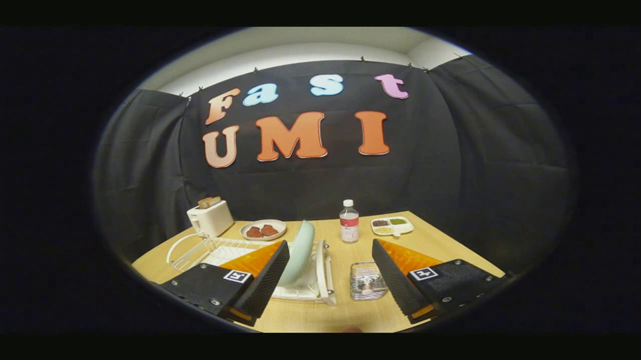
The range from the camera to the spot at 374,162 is 698 mm.
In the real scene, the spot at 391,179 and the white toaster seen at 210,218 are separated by 811 mm, point to point.
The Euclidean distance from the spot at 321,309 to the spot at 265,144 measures 727 mm.
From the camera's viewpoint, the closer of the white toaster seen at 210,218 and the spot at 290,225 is the white toaster seen at 210,218.
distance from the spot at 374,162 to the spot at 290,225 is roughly 498 mm
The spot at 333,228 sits 652 mm from the camera.
